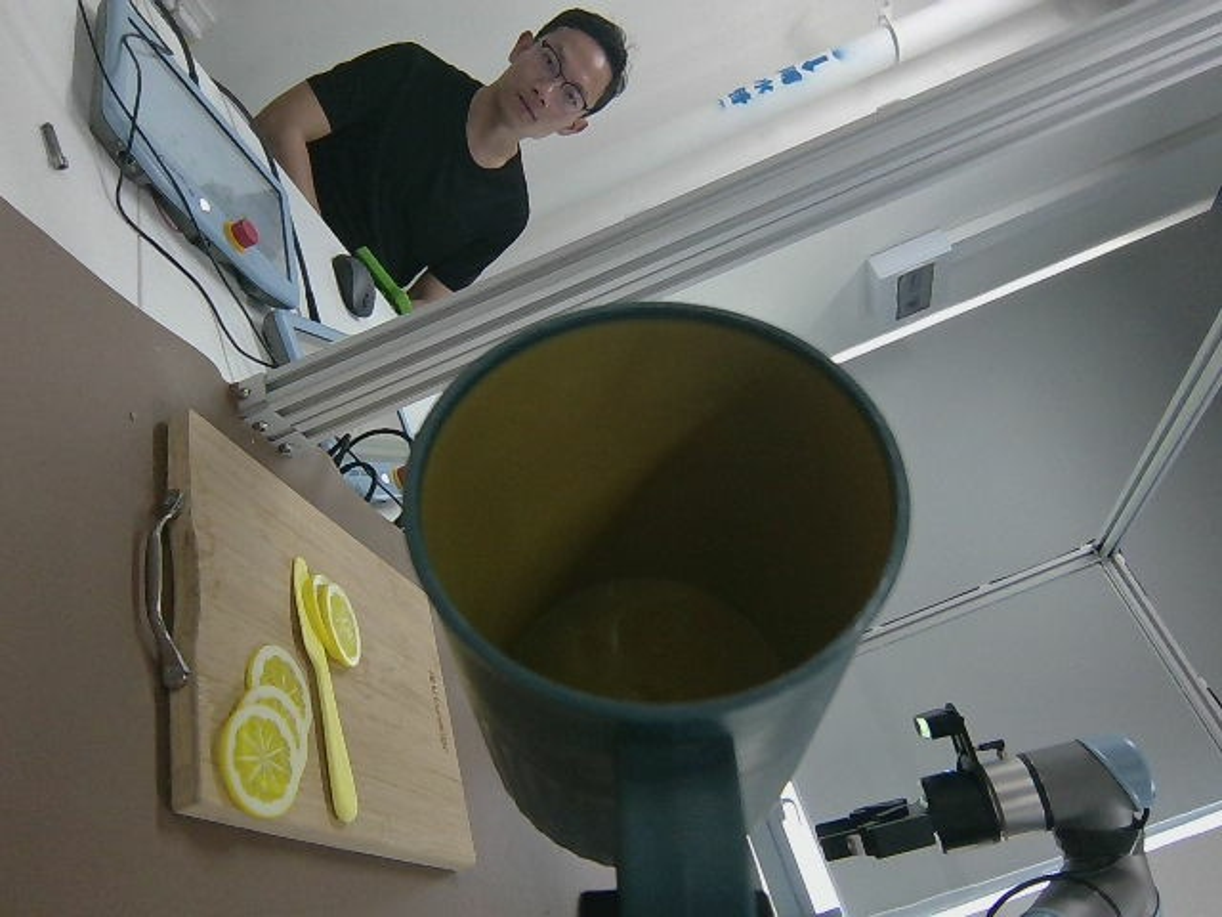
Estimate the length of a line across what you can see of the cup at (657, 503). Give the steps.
Actual span ≈ 9.1 cm
Edges: (526, 814), (737, 316)
Apparent span = sqrt((737 - 526)^2 + (814 - 316)^2) = 541 px
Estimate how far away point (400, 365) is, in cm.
62.3
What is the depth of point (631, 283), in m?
0.611
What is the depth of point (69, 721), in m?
0.374
